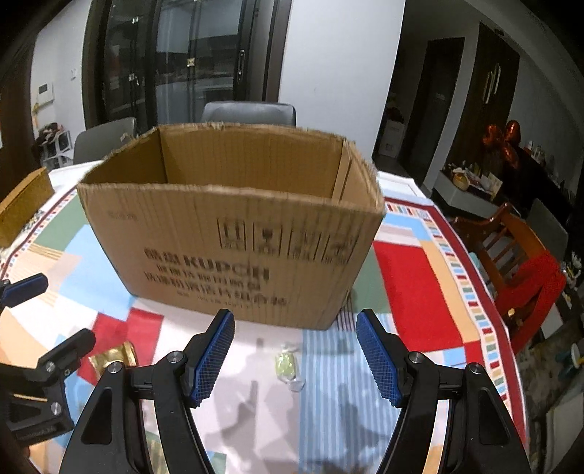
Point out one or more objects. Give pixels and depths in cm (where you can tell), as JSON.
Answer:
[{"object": "woven straw box", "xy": [22, 204]}, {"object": "small pale green wrapped candy", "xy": [287, 365], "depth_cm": 18.3}, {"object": "gold-wrapped snack", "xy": [114, 357]}, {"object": "brown cardboard box", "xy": [234, 233], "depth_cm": 12.9}, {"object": "red wooden chair", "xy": [518, 255]}]

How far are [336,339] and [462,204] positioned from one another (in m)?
2.28

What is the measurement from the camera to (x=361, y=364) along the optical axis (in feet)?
0.64

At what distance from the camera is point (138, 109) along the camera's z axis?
1.11 m

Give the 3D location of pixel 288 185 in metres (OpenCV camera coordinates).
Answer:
(-0.008, -0.079, 0.262)

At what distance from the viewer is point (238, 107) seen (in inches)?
27.63

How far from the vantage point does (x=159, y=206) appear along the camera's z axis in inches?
4.61

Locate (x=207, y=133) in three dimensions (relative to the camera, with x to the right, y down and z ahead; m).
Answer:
(-0.100, -0.134, 0.217)

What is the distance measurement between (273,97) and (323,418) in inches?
52.48

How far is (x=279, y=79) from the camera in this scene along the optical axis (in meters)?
0.95

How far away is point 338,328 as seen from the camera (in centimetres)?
22.4

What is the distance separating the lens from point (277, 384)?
176 mm

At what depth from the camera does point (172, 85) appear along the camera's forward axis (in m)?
1.01

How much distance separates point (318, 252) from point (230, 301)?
9.9 centimetres

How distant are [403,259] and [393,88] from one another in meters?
3.80

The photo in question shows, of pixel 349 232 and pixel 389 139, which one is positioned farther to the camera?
pixel 389 139

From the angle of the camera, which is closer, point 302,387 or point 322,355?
point 302,387

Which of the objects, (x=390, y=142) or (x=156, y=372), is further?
(x=390, y=142)
